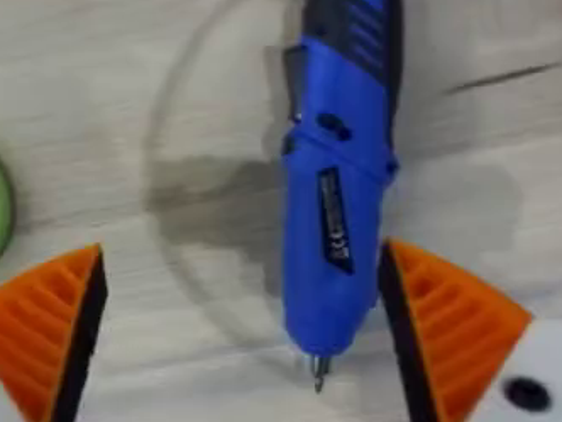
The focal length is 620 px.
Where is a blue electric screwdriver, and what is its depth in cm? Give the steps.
Location: (337, 139)
Edges: (283, 157), (396, 163)
Span in the image = sqrt((396 - 283)**2 + (163 - 157)**2) = 113 px
Actual span ~ 5.3 cm
Distance from the camera = focal length * actual span / span in the image = 620 * 5.3 / 113 = 29.1 cm
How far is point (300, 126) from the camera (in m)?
0.29
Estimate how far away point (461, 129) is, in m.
0.32
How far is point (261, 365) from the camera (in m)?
0.35
